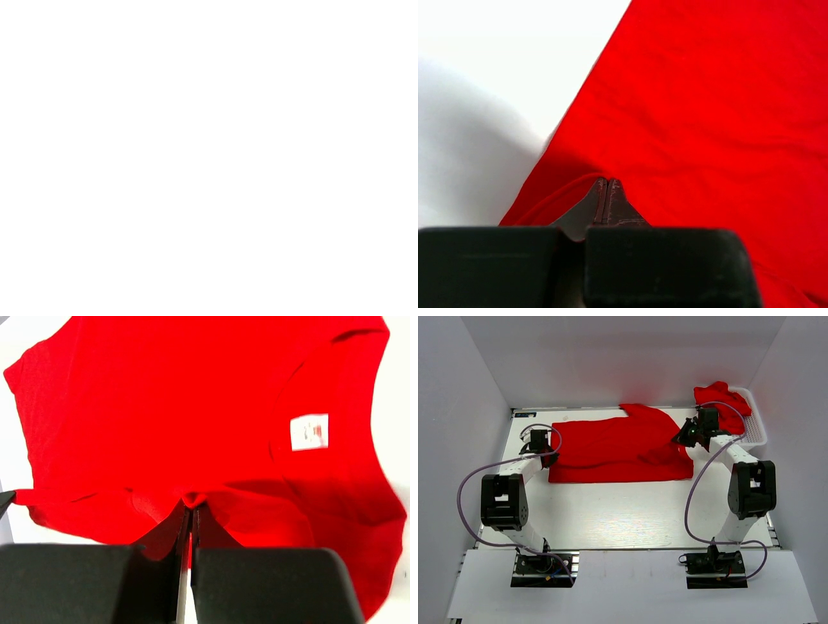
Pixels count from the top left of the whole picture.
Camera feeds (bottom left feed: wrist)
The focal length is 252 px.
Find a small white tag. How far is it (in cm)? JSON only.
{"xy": [309, 431], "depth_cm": 21.1}
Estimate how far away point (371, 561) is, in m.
0.200
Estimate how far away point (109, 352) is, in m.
0.333
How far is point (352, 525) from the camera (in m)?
0.205
